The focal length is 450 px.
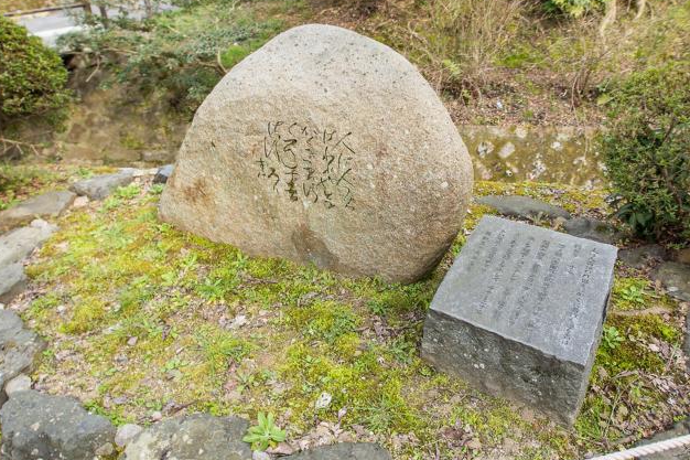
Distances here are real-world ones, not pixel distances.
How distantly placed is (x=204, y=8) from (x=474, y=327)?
7939 millimetres

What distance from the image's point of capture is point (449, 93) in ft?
23.2

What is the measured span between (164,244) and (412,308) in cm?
234

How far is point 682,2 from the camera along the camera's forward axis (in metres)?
7.44

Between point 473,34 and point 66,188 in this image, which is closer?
point 66,188

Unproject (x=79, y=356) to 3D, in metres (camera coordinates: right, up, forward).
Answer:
(-1.90, -0.91, 3.21)

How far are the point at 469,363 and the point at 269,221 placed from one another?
194 cm

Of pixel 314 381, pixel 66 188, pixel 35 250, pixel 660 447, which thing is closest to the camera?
pixel 660 447

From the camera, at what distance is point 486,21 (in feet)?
21.3

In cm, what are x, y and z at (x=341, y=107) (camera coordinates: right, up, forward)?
(-3, 87, 318)

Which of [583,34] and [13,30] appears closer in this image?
[13,30]

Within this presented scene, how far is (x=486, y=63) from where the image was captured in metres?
6.81

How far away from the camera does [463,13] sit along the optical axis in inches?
265

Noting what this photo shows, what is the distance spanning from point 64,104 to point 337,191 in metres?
4.62

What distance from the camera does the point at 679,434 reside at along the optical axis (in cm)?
253

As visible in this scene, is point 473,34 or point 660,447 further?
point 473,34

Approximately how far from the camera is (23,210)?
4886 millimetres

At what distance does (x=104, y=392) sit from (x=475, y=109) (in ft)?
19.6

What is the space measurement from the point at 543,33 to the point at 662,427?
283 inches

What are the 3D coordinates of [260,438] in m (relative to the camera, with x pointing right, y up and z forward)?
(-0.47, -1.17, 2.52)

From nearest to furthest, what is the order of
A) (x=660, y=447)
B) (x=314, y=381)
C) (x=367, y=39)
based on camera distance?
(x=660, y=447), (x=314, y=381), (x=367, y=39)

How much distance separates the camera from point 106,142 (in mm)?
8424

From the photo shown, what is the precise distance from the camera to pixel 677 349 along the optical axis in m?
3.00
